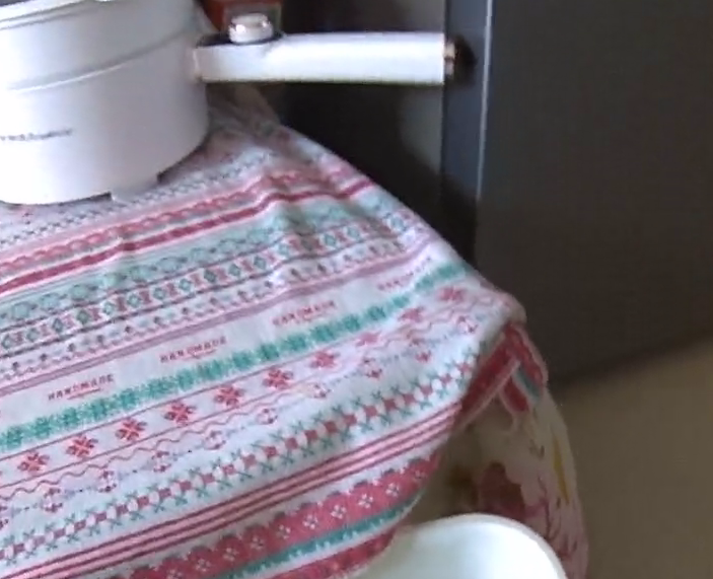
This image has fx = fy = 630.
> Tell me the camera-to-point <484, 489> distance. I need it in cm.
44.7 cm
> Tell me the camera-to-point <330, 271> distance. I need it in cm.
45.8 cm
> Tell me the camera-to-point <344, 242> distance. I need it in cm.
48.6 cm
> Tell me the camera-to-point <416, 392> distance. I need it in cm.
35.7 cm
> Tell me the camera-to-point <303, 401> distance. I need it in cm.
35.4 cm
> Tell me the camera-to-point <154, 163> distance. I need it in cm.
55.1 cm
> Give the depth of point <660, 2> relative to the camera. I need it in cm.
55.0 cm
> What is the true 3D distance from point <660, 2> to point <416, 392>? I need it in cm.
44.2 cm
